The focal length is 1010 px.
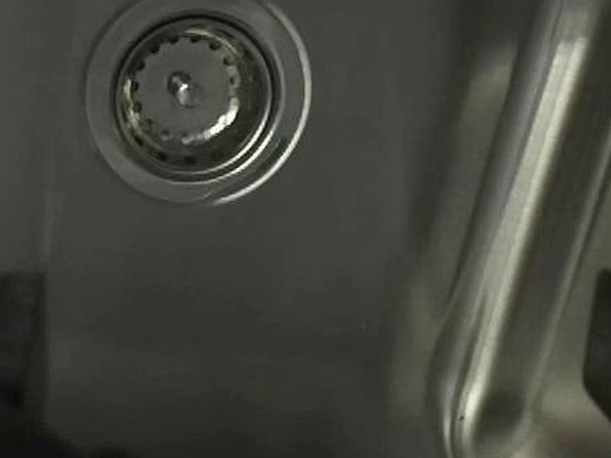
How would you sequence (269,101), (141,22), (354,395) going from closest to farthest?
(141,22)
(269,101)
(354,395)

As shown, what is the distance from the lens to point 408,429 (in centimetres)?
59.0

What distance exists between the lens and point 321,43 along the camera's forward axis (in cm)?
51.9

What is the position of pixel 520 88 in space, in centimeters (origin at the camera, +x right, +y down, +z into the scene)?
(10.8, -7.3, 54.5)

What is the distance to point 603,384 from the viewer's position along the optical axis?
0.543 feet

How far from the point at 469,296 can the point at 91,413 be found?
8.49 inches

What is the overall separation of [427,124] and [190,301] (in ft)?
0.512

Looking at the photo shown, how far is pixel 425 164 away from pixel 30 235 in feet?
0.696

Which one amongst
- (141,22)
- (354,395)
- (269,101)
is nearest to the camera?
(141,22)

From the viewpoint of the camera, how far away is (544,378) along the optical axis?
1.847 ft

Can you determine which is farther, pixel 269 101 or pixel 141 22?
pixel 269 101

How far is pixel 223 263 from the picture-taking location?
54.4 cm

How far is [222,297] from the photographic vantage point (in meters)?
0.549

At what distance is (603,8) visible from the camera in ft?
1.713

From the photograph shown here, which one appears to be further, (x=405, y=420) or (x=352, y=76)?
(x=405, y=420)

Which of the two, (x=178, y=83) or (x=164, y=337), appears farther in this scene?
(x=164, y=337)

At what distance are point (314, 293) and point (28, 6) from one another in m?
0.219

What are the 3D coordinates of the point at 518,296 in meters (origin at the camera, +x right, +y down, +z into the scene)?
(0.110, 0.035, 0.569)

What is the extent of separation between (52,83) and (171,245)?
10.8cm

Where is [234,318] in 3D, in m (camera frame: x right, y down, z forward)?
(-0.039, 0.049, 0.554)

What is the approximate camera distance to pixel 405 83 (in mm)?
538

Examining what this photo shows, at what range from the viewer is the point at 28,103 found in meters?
0.483

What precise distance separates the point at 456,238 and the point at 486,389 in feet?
0.275
